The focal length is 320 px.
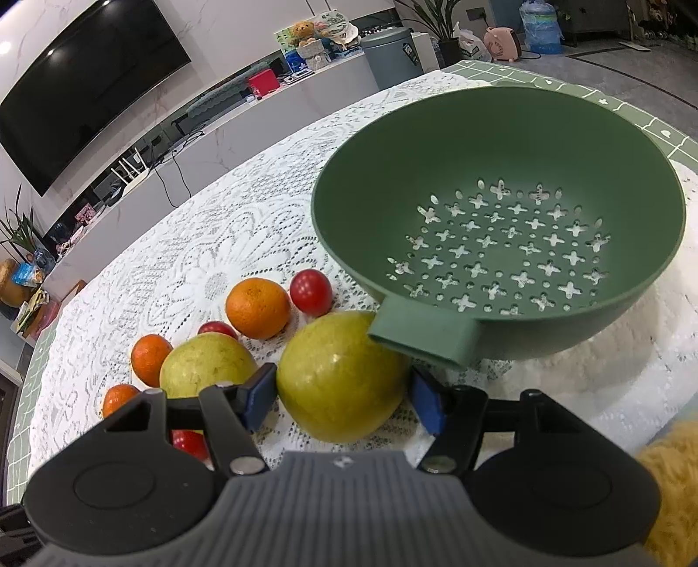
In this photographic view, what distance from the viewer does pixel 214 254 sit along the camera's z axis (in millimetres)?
339

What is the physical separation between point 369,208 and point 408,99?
337 mm

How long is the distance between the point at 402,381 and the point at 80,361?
1.514ft

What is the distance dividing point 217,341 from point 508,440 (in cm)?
16.1

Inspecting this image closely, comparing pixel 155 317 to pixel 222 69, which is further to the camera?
pixel 222 69

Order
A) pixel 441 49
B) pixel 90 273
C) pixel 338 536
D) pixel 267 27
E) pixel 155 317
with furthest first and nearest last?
1. pixel 90 273
2. pixel 441 49
3. pixel 267 27
4. pixel 155 317
5. pixel 338 536

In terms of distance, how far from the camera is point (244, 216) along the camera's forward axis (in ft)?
1.223

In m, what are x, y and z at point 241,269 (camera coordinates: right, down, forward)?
(-0.097, -0.023, 0.302)

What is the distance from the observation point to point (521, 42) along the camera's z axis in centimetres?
150.9

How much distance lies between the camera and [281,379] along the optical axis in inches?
4.93

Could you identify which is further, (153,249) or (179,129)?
(179,129)

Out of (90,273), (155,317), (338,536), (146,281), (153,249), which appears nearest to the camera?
(338,536)

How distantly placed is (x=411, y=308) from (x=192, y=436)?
0.160 meters

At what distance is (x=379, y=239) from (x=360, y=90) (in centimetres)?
163.3

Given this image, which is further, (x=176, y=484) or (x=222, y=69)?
(x=222, y=69)

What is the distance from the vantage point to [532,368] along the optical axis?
0.489 feet

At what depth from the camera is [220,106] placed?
155.6 cm

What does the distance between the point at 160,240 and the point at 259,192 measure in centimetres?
19.3

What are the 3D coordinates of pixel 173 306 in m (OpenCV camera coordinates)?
(-0.180, 0.014, 0.314)

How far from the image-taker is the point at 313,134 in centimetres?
46.0

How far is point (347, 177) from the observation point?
7.56 inches

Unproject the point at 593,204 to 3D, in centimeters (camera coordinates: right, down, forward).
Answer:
(17.0, -6.1, 17.0)

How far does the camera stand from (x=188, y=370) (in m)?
0.163
